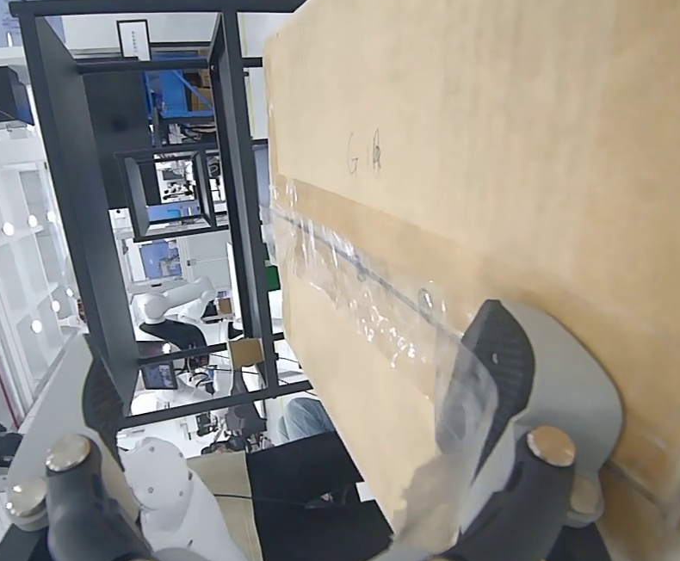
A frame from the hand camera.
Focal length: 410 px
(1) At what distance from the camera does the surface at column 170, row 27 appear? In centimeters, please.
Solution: 390.0 cm
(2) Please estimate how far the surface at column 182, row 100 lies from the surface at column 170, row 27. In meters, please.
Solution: 0.791 m
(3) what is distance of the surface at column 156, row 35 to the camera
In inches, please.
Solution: 150.3 in
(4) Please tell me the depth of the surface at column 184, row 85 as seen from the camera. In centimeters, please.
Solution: 385.0 cm
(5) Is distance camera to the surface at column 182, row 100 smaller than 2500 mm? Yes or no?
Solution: No
